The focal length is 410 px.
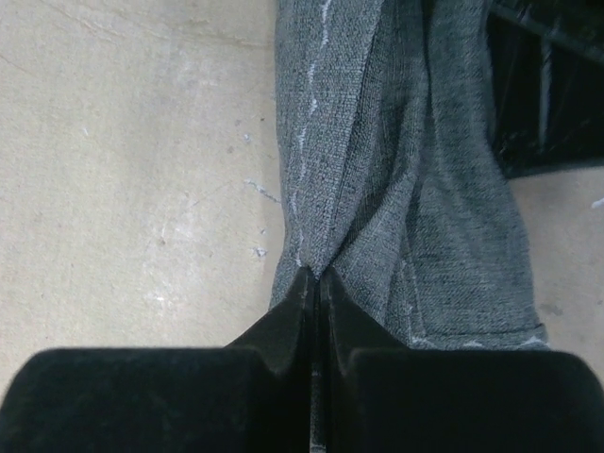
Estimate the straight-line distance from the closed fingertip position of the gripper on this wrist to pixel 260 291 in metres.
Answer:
0.05

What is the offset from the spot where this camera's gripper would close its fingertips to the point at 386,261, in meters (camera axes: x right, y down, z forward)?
(0.026, -0.004, 0.003)

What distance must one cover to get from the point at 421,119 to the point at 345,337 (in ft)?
0.37

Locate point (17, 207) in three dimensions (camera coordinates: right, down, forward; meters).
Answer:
(-0.139, -0.009, 0.205)

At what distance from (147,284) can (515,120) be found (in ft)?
0.57

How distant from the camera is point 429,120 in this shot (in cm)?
17.1

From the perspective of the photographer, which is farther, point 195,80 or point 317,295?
point 195,80

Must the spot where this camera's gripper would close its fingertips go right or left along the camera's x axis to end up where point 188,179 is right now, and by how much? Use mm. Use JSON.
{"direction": "left", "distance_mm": 59}

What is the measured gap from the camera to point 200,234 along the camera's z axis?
7.71 inches

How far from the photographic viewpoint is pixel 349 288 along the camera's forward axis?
0.15 metres

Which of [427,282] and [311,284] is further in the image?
[427,282]

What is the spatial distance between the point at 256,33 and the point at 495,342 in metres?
0.17

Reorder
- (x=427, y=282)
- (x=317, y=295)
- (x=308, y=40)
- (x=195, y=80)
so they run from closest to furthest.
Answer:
(x=317, y=295)
(x=308, y=40)
(x=427, y=282)
(x=195, y=80)

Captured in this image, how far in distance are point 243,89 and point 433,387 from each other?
6.99 inches

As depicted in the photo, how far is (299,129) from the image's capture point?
14.5cm

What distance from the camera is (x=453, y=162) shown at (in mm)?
167

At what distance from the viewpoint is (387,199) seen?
155 millimetres

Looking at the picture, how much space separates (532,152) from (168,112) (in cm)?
15.5

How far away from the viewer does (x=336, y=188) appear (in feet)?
0.46

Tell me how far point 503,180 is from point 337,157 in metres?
0.07

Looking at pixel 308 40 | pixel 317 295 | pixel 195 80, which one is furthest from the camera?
pixel 195 80

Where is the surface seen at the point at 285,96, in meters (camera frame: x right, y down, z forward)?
(-0.006, -0.047, 0.149)

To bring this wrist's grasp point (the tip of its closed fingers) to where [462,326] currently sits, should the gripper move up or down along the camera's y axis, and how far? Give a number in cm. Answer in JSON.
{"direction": "down", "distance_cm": 2.3}

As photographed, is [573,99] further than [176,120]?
No

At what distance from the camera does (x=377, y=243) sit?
15.0 cm

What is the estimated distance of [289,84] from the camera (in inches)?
5.82

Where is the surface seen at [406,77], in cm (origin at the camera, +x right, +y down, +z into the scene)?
(4.2, -6.0, 16.5)
